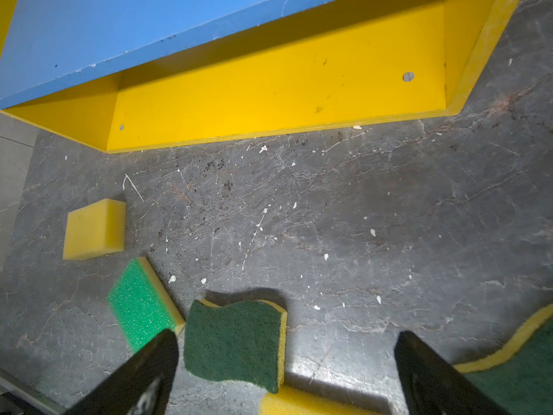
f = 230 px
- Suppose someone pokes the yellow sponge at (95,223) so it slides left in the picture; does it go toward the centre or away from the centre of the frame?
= away from the centre
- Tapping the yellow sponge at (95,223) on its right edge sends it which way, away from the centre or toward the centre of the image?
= away from the centre
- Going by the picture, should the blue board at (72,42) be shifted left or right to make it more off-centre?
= left
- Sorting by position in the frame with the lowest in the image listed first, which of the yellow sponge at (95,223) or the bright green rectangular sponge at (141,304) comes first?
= the bright green rectangular sponge
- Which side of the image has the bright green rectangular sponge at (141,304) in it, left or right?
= left
